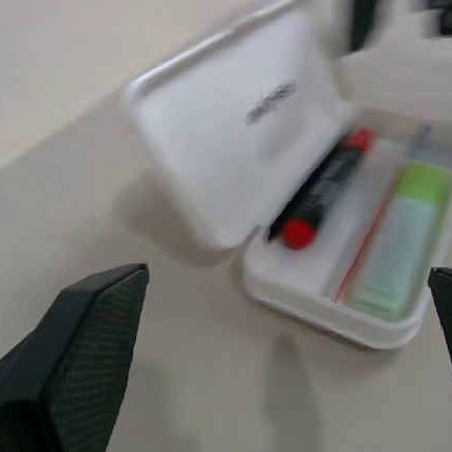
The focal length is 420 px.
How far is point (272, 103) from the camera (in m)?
0.222
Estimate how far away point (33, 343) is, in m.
0.063
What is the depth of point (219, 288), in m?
0.197
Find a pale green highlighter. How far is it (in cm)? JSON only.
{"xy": [387, 282], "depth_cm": 19.8}
